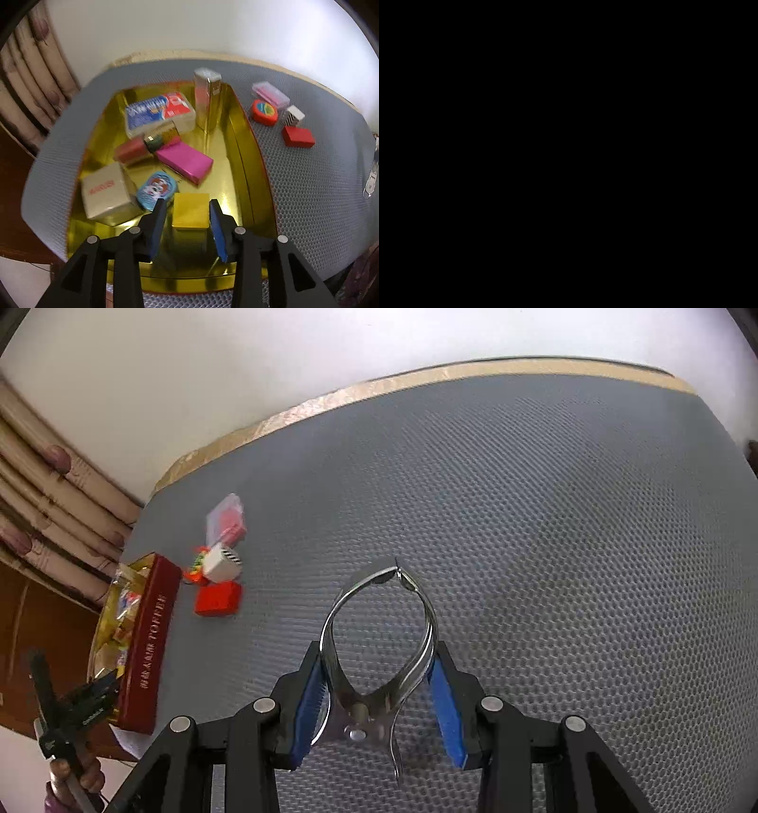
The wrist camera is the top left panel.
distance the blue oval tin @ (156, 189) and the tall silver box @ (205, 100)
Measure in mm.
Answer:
112
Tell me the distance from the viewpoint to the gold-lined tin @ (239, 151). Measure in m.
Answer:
0.165
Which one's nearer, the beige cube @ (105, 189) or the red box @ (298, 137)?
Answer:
beige cube
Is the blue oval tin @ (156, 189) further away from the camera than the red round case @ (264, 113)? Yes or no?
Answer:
no
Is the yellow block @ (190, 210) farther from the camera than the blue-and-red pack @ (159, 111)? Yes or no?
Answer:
no
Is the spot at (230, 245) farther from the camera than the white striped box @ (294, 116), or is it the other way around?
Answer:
white striped box @ (294, 116)
